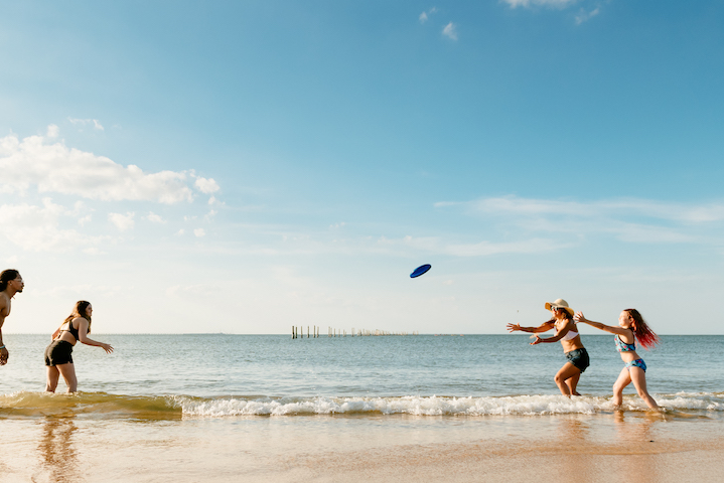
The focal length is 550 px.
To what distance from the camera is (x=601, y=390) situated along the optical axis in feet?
58.0

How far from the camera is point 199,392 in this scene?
15.8m

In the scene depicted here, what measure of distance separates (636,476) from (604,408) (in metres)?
5.62

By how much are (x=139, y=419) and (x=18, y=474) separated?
13.5 ft

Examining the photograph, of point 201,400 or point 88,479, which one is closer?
point 88,479

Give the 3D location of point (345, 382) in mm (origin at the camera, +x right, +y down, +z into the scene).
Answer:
(-662, 5497, 20877)

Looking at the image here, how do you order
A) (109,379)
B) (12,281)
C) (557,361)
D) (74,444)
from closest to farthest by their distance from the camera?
(74,444) < (12,281) < (109,379) < (557,361)

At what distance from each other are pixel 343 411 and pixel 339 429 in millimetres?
1868

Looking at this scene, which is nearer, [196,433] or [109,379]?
[196,433]

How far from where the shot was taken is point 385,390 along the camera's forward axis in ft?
58.9

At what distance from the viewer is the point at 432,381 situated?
68.9 ft

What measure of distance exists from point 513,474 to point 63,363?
8.81 m

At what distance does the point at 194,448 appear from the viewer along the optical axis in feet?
21.1

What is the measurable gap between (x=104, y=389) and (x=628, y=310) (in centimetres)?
1489

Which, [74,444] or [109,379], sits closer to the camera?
[74,444]

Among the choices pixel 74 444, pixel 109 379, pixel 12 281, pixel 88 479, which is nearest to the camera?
pixel 88 479

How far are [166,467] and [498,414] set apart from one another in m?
6.68

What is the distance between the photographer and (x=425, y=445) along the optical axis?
702cm

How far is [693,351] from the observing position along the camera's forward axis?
55458mm

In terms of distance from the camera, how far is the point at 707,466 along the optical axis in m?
6.14

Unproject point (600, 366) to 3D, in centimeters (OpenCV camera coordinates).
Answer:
(1340, 721, 3224)

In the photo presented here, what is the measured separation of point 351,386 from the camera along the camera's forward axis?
19466 mm

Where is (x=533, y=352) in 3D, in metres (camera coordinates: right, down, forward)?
(16.25, 10.85, 54.04)
